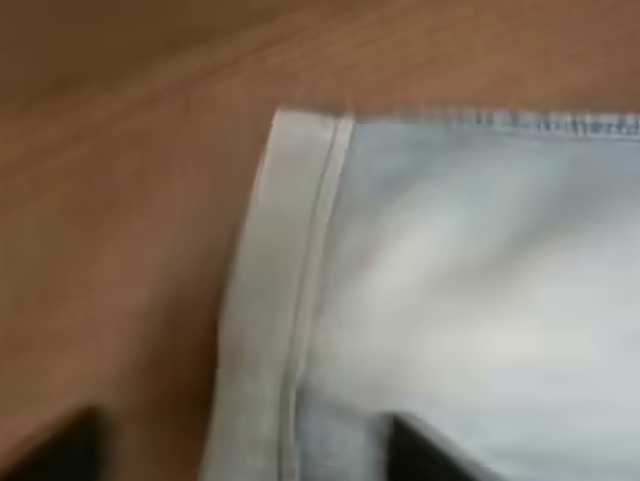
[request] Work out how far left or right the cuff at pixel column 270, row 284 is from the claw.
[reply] right by 0.4 inches
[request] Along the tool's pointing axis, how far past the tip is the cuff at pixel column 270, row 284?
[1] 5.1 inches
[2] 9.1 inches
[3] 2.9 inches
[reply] 1
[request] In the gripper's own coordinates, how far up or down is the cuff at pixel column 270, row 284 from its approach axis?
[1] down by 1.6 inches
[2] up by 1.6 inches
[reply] 1
